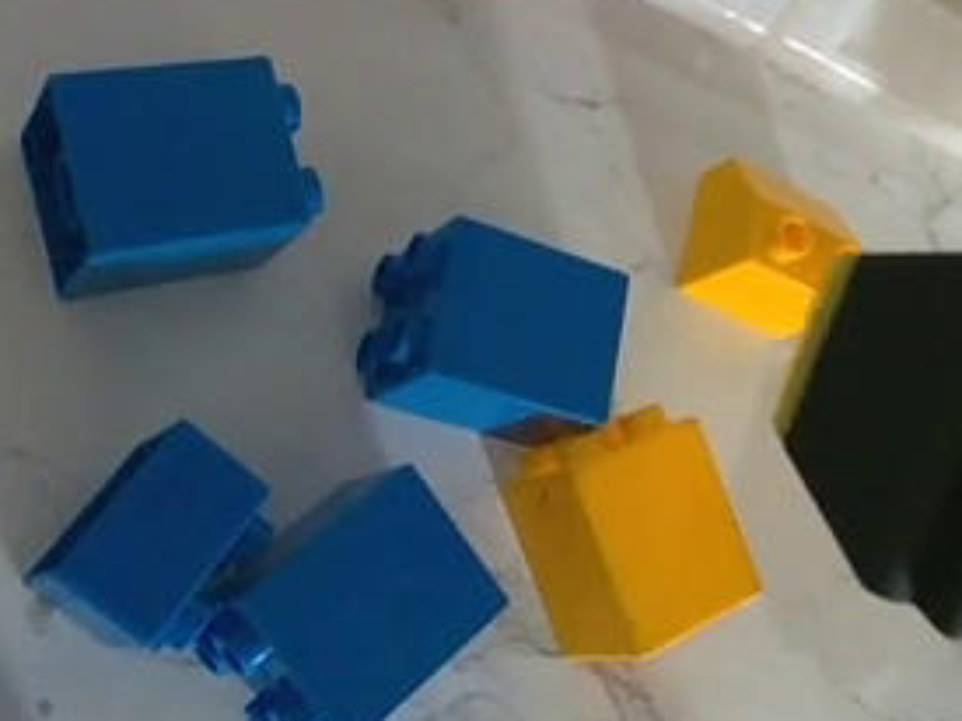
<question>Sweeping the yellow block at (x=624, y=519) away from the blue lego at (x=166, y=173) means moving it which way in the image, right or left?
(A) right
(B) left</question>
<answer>(A)</answer>
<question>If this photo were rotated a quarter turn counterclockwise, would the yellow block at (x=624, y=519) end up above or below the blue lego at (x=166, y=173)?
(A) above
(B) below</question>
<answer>(A)</answer>
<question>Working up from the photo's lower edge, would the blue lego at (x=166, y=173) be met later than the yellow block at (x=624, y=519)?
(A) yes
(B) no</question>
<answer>(A)</answer>
